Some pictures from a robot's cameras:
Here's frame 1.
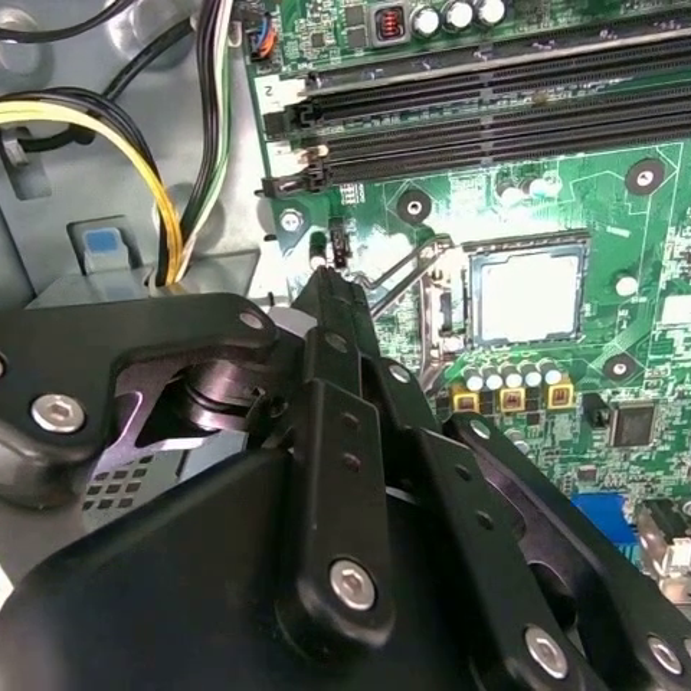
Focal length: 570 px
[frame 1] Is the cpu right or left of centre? Right
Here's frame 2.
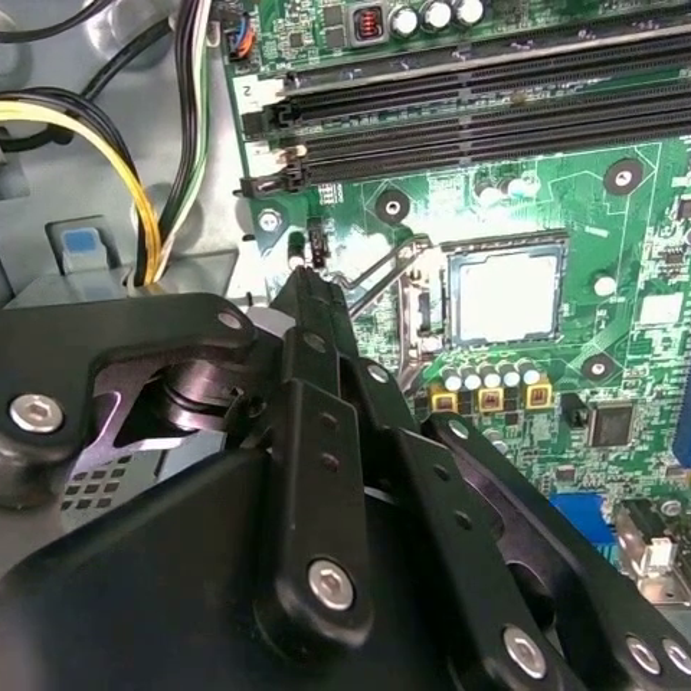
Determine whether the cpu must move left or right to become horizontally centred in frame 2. Left
